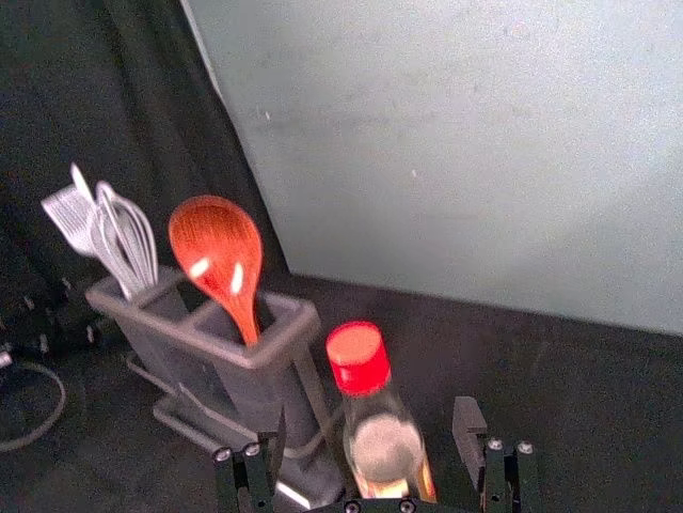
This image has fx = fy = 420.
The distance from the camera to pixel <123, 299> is 34.6 centimetres.
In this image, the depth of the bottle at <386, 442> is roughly 22.7 centimetres.
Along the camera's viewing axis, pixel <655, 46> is 51.8 centimetres out.
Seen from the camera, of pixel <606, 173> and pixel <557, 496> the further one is pixel <606, 173>.
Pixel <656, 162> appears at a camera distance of 58.7 centimetres.
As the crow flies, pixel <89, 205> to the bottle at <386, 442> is 29.9 centimetres.
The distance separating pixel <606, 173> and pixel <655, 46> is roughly 17.6 centimetres.
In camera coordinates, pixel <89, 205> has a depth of 34.7 centimetres.
